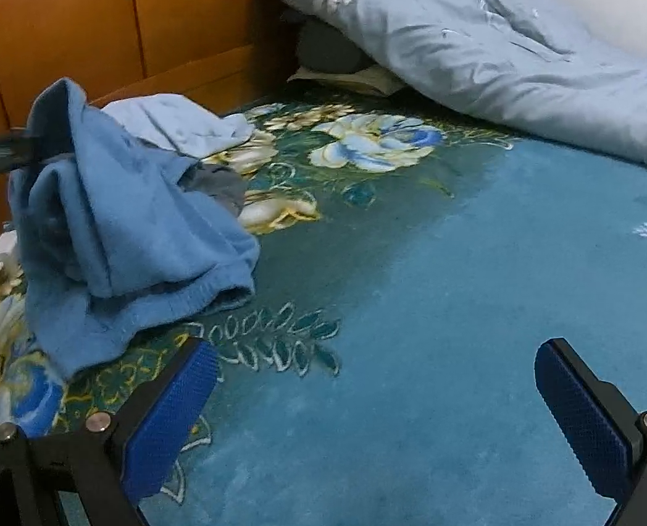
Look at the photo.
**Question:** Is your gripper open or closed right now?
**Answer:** It is open

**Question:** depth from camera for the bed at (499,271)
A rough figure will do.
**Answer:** ~27 cm

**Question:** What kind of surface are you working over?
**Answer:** A bed with patterned bedding

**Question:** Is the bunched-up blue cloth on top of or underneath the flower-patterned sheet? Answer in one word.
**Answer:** On

